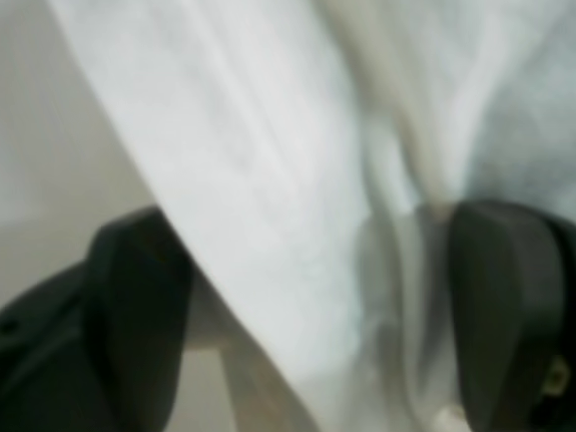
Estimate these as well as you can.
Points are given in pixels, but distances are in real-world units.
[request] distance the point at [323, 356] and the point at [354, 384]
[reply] about 0.9 centimetres
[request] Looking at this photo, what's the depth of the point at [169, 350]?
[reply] about 10.1 centimetres
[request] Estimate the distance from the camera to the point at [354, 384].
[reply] about 10.9 centimetres
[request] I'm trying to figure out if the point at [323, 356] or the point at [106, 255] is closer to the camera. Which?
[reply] the point at [106, 255]
